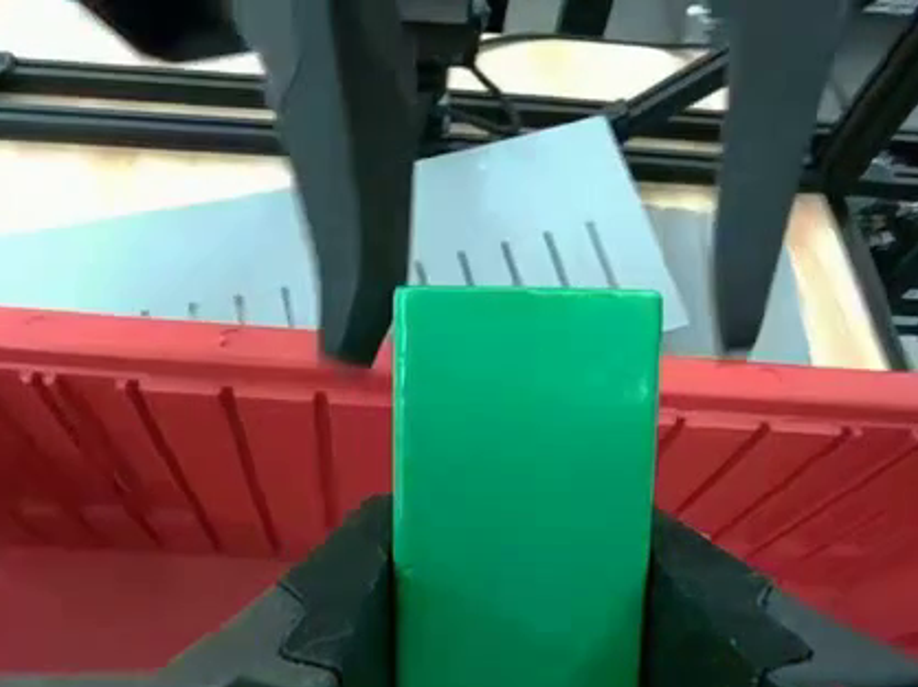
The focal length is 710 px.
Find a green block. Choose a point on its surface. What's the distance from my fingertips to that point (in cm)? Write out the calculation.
Where the fingertips would meet: at (502, 526), depth ≈ 11.0 cm
Green block: at (525, 363), depth ≈ 8.0 cm
Forward = object depth - fingertip depth = 8.0 - 11.0 = -3.0 cm
Right of the fingertips ≈ 0.0 cm
Down from the fingertips ≈ -2.3 cm
Straight-line distance = √(forward² + right² + down²) = √((-3.0)² + 0.0² + (-2.3)²) = 3.8 cm
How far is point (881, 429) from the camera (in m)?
0.255
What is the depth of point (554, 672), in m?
0.084
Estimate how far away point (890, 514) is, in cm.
31.9
